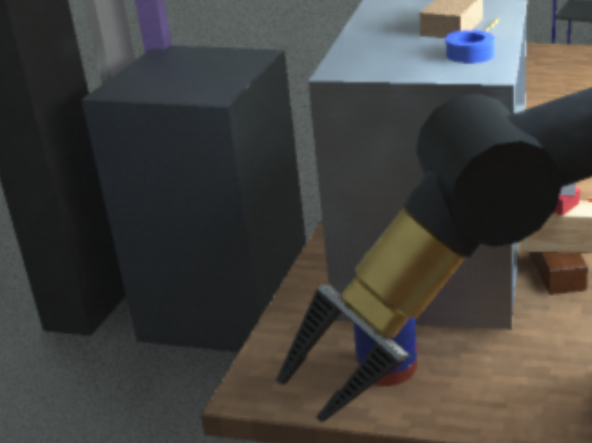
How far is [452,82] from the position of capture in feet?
2.91

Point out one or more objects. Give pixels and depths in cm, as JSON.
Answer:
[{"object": "block", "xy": [567, 232], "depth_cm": 105.4}, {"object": "box", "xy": [450, 15], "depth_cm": 98.5}]

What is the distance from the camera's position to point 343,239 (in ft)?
3.31

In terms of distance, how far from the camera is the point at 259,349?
3.404 ft

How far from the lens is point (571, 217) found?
104.3 centimetres

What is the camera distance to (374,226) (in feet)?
3.25
